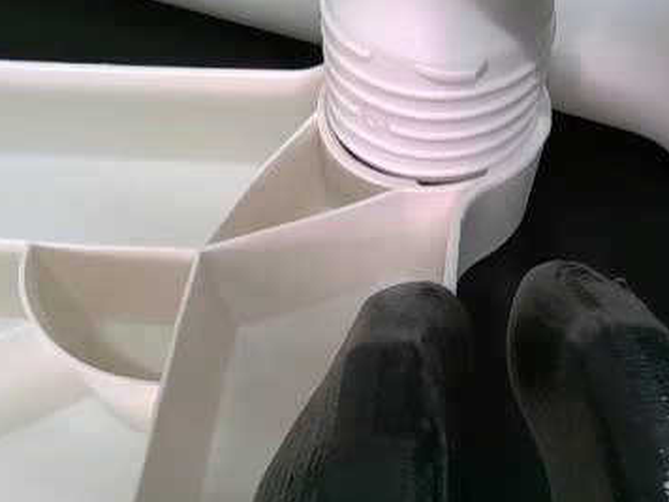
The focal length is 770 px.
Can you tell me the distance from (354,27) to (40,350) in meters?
0.092

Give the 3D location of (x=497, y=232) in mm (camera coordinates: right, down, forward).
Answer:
(39, -5, 181)

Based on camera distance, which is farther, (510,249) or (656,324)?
(510,249)

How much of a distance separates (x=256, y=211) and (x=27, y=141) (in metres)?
0.080

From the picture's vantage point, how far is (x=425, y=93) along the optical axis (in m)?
0.147

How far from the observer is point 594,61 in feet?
0.569

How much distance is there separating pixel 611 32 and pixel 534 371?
115mm

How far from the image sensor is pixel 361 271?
16.8cm

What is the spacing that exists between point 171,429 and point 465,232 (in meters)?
0.074

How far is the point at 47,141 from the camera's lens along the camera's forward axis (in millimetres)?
213

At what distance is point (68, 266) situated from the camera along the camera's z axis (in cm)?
16.6

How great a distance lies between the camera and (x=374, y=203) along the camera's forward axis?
0.516ft

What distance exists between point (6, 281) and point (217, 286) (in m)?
0.046

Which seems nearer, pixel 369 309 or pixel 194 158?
pixel 369 309

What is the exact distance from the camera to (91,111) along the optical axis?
205 millimetres

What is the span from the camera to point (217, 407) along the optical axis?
16.1 cm

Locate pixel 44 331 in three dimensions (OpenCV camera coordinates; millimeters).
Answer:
(-57, 16, 158)

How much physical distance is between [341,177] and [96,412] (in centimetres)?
7.3

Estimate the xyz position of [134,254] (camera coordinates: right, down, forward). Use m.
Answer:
(-0.041, 0.001, 0.162)

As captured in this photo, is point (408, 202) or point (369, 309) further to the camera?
point (408, 202)

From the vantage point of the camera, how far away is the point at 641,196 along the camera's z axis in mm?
189
